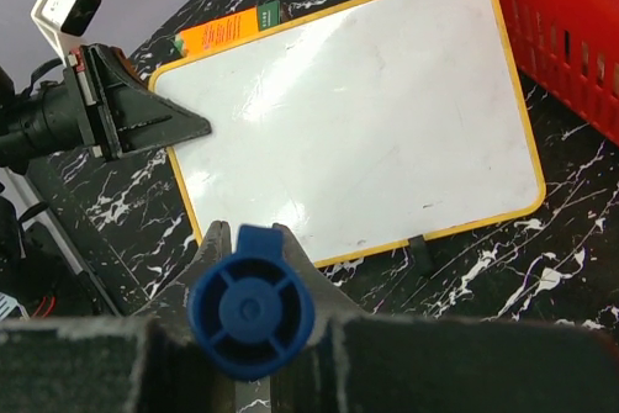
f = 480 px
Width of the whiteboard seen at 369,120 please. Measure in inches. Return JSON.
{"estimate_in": 8.1}
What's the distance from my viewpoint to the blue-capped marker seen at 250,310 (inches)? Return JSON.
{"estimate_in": 2.6}
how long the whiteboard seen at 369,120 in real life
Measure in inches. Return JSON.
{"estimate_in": 11.7}
